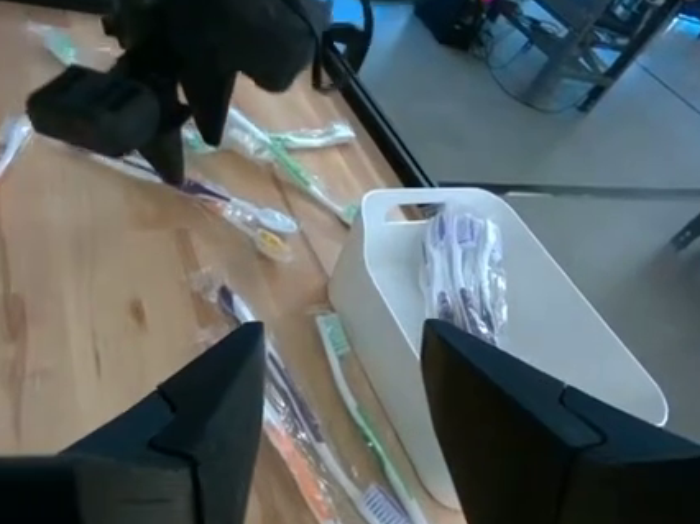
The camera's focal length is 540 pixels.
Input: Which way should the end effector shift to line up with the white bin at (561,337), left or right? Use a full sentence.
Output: To reach the white bin at (561,337), the hand has to go right.
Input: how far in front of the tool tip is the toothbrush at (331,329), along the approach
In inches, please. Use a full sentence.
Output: The toothbrush at (331,329) lies ahead of the gripper tips, along the gripper axis, by 8.7 inches.
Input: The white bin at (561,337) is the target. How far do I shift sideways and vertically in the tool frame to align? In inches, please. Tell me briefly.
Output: Move 6.5 inches right and 4.9 inches down.
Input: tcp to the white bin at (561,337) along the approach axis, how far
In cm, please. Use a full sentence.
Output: The axial distance from the jaws to the white bin at (561,337) is 22.7 centimetres.
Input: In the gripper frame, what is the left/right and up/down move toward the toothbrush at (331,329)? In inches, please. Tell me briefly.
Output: The gripper should go 0.3 inches right and 4.5 inches down.
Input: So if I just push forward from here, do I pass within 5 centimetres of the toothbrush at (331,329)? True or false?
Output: false
